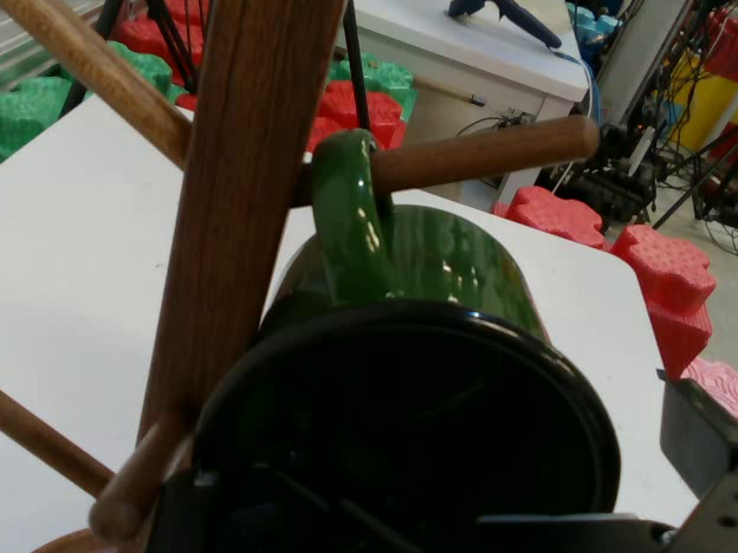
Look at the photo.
What is the depth value of the spot at pixel <134, 33>, in mm? 1056 millimeters
Where along the depth axis is the spot at pixel <466, 313>, counting from the camera, in mm? 137 millimeters
I'd like the distance from the camera to the spot at pixel <181, 306>. Measure in mm. 167 millimeters
Which object, the spot at pixel <136, 77> or the spot at pixel <480, 37>, has more distance to the camera? The spot at pixel <480, 37>
Depth comparison between the spot at pixel <647, 155> and the spot at pixel <230, 128>: which is farther? The spot at pixel <647, 155>
